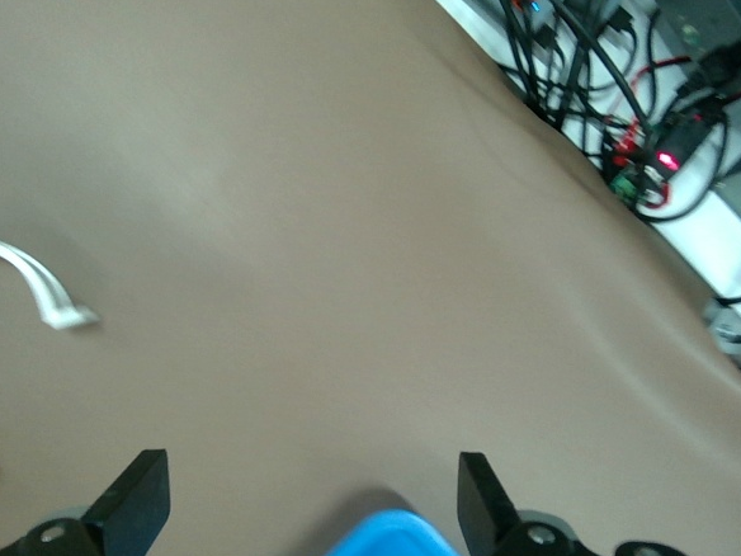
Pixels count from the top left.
Relative to the gripper's fingertips, the white curved clamp is positioned 21 cm to the left, 3 cm up and 22 cm forward.
